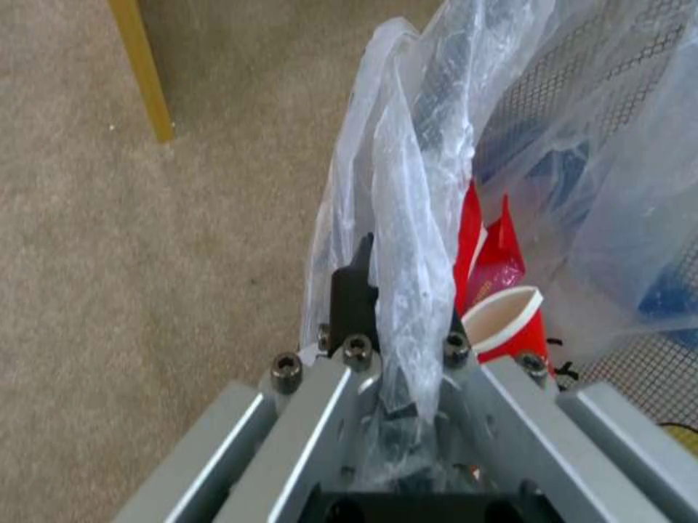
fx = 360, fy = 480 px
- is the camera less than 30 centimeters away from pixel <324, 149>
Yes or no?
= no
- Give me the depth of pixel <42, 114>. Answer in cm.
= 49.1
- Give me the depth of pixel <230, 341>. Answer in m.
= 0.422
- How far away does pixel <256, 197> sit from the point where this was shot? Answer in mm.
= 495
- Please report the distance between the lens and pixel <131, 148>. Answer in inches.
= 19.4
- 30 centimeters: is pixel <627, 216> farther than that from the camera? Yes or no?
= no
